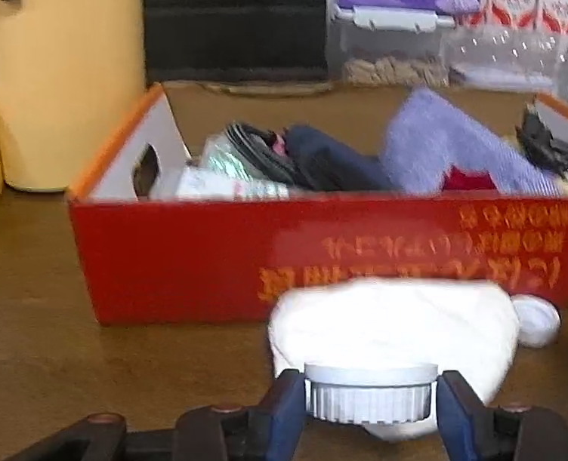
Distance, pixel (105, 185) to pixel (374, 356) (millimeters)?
I get 161 mm.
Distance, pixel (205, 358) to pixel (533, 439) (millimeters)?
I get 192 mm.
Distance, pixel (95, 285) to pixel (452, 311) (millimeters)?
I get 169 mm.
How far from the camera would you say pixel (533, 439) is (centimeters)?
Pixel (533, 439) sits about 8.2 cm away.
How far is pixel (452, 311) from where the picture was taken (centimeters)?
Maybe 24.3 cm.
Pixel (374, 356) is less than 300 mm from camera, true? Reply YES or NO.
YES
